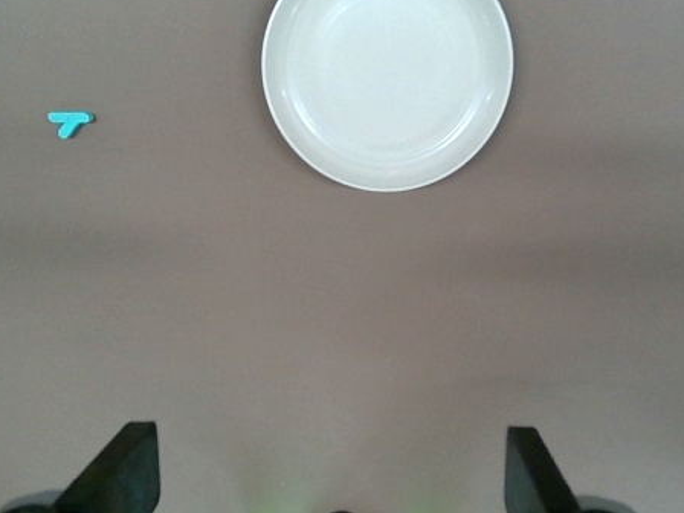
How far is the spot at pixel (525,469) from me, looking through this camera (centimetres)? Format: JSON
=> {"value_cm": 12.7}
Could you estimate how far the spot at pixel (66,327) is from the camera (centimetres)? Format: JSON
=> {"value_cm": 59.9}
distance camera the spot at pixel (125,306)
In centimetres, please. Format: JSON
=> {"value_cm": 58.6}
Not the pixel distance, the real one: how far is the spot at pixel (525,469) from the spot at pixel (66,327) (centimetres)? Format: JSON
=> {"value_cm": 56.5}
